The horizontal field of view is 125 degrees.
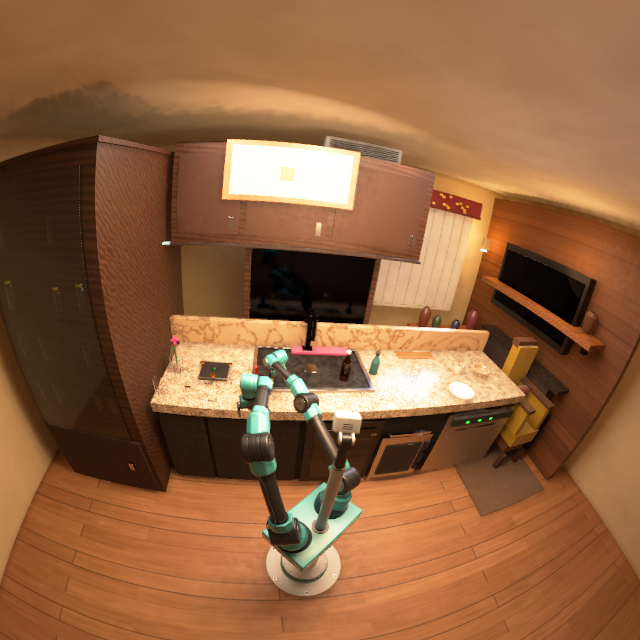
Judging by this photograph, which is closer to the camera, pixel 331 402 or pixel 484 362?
pixel 331 402

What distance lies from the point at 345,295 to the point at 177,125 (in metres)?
2.218

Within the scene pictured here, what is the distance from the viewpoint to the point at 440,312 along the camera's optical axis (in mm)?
4532

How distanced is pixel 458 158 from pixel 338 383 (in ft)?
7.496

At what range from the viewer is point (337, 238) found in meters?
2.151

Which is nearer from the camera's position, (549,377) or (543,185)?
(543,185)

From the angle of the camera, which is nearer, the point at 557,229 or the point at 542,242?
the point at 557,229

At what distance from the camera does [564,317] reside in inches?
89.09

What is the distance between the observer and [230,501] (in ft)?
6.640

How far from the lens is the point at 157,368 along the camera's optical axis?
6.604 ft

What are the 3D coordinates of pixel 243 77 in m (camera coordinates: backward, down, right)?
(-1.021, -1.150, -0.363)

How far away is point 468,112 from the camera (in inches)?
41.38

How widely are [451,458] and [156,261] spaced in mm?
3122

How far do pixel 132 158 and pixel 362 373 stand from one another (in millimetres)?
2244

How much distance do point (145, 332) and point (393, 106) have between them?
2095 mm

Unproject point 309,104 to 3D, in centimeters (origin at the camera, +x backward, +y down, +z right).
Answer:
(-145.0, -131.4, -6.4)

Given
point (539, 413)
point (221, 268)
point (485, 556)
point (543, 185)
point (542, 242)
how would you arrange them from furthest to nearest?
point (221, 268) > point (542, 242) > point (539, 413) > point (543, 185) > point (485, 556)

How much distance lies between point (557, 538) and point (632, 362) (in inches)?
75.84

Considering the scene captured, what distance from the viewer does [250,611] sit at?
1.208 m

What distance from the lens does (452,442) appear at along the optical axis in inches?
91.62

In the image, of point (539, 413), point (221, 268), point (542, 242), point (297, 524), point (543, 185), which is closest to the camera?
point (297, 524)

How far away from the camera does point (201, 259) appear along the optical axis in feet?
11.962

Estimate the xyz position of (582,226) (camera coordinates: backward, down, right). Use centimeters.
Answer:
(-209.0, -98.4, 276.2)
